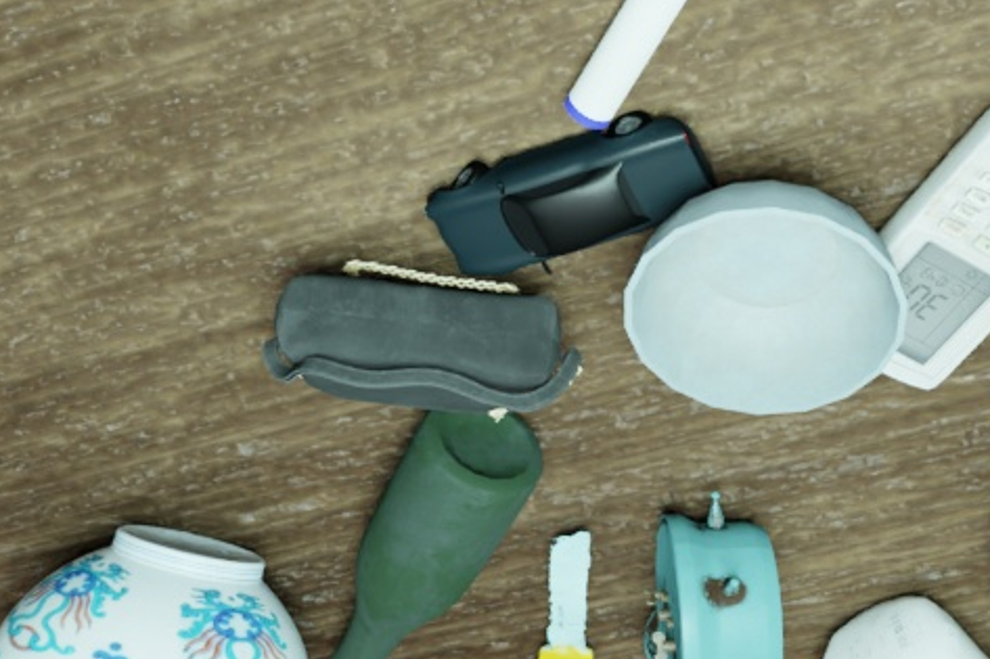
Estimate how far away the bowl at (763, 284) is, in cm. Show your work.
Edge pixels: (623, 300), (905, 300)
Actual span ≈ 10.8 cm
Span in pixels = 905 − 623 = 282 px
Focal length ≈ 1920 px
Depth = focal length × actual span ÷ span in pixels = 1920 × 10.8 ÷ 282 = 73.5 cm
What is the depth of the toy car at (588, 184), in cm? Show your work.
Edge pixels: (440, 234), (704, 151)
Actual span ≈ 10.6 cm
Span in pixels = √((704 − 440)² + (234 − 151)²) = 277 px
Depth = focal length × actual span ÷ span in pixels = 1920 × 10.6 ÷ 277 = 73.5 cm
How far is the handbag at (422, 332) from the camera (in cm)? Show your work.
Edge pixels: (275, 321), (581, 360)
Actual span ≈ 12.4 cm
Span in pixels = √((581 − 275)² + (360 − 321)²) = 308 px
Depth = focal length × actual span ÷ span in pixels = 1920 × 12.4 ÷ 308 = 77.3 cm
